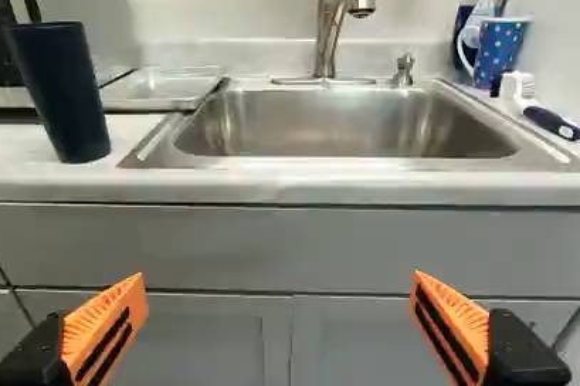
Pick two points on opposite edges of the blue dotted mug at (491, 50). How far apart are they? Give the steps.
Actual size ~ 8.5 cm
Edges: (478, 45), (516, 59)
Size in pixels = sqrt((516 - 478)**2 + (59 - 45)**2) = 40 px
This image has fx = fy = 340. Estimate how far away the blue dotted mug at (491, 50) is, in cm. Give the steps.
Distance = focal length * actual size / size in pixels = 340 * 8.5 / 40 = 72.2 cm
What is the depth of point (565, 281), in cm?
49.0
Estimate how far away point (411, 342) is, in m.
0.569
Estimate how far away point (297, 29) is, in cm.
88.3
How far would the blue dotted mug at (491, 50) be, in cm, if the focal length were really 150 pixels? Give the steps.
Distance = focal length * actual size / size in pixels = 150 * 8.5 / 40 = 31.9 cm
